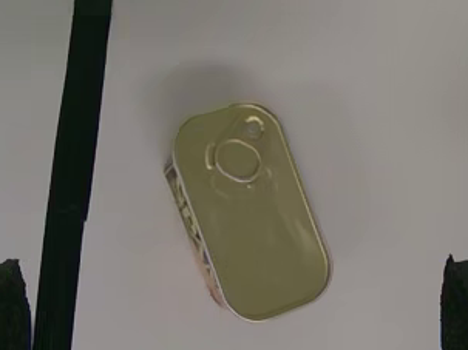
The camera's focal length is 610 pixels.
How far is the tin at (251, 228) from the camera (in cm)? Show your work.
Actual span ≈ 9.9 cm
Edges: (209, 112), (283, 313)
Span in the image = √((283 - 209)² + (313 - 112)²) = 214 px
Distance from the camera = focal length × actual span / span in the image = 610 × 9.9 / 214 = 28.2 cm
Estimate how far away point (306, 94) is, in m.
0.34
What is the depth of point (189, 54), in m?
0.33
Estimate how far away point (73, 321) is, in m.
0.30
